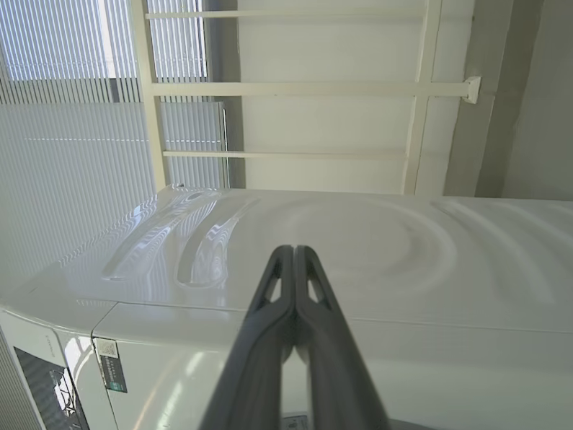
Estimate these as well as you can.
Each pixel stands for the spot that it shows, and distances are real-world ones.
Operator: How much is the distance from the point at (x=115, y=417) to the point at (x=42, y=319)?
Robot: 115 mm.
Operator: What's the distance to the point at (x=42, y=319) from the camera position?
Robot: 301 mm.
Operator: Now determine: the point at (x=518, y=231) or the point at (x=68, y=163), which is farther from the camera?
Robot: The point at (x=68, y=163).
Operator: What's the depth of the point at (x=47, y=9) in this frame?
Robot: 963 mm.
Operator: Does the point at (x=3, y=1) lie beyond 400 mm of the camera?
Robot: Yes.
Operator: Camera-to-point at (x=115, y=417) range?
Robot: 335 mm.
